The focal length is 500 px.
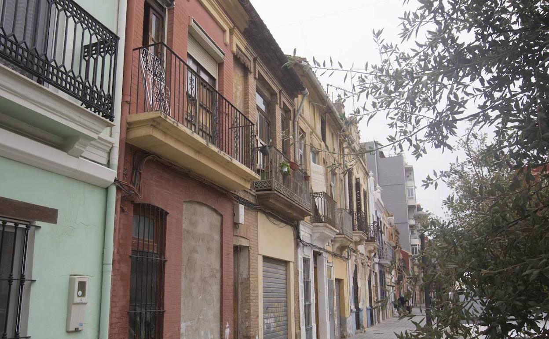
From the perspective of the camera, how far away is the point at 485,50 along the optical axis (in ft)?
15.9

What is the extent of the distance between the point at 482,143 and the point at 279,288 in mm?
6106

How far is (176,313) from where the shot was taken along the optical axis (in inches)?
304

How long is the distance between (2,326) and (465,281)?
14.4 ft

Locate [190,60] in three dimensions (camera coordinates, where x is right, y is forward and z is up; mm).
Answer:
(-1606, 9539, 2084)

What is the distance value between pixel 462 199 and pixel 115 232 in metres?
4.28

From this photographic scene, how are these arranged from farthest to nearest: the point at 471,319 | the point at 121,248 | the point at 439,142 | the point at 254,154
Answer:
the point at 254,154
the point at 121,248
the point at 439,142
the point at 471,319

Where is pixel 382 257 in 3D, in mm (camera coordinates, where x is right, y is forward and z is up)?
(7063, 32594, -5745)

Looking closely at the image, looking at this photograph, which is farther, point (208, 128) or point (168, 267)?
point (208, 128)

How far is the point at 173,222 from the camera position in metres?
7.90

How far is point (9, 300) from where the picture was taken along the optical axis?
194 inches

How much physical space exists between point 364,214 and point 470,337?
2051 cm

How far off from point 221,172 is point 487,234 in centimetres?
513

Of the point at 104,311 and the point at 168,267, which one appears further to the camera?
the point at 168,267

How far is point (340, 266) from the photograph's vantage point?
64.2ft

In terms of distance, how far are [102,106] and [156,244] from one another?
2.51 m

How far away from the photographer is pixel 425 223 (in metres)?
5.59

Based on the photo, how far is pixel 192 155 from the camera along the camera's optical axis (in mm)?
7734

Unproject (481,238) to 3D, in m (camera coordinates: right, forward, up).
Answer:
(1.85, 4.48, -0.62)

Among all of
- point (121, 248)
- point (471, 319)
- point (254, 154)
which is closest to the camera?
point (471, 319)

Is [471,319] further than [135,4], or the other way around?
[135,4]

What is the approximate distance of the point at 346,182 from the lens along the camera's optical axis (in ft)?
73.6

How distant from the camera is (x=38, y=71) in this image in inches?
203
